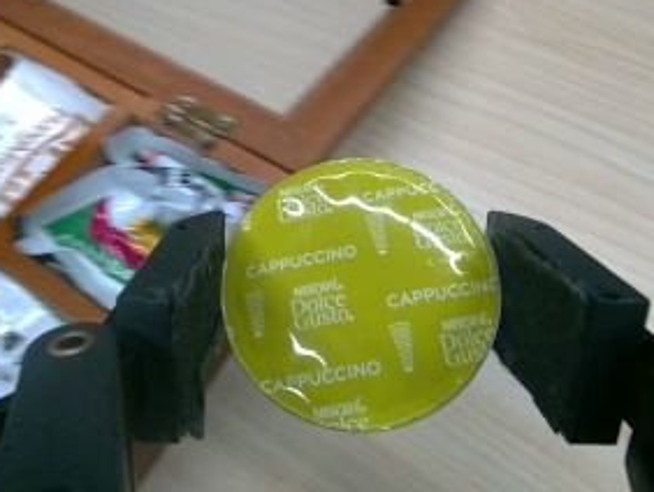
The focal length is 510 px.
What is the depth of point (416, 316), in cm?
8.6
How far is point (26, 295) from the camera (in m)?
0.14
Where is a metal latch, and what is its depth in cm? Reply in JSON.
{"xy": [195, 121], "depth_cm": 16.7}
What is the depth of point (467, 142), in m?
0.22
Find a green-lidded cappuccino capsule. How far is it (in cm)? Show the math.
Location: (360, 288)
Endpoints: (223, 295), (499, 295)
Size in pixels = 499 - 223 = 276 px
Physical size: about 4.8 cm
Depth = focal length * physical size / size in pixels = 510 * 4.8 / 276 = 8.9 cm
